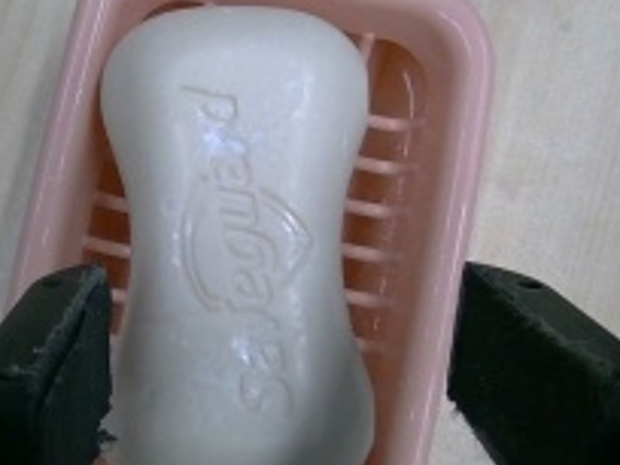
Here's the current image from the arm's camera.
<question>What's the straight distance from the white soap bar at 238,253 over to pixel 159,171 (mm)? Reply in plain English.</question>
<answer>The 3D distance between the white soap bar at 238,253 and pixel 159,171 comes to 20 mm.</answer>
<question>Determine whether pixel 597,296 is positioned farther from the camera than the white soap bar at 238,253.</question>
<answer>Yes</answer>
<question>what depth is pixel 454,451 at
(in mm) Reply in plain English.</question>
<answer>The distance from the camera to pixel 454,451 is 159 mm.</answer>
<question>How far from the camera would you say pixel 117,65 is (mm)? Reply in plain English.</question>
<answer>The picture puts pixel 117,65 at a depth of 119 mm.</answer>
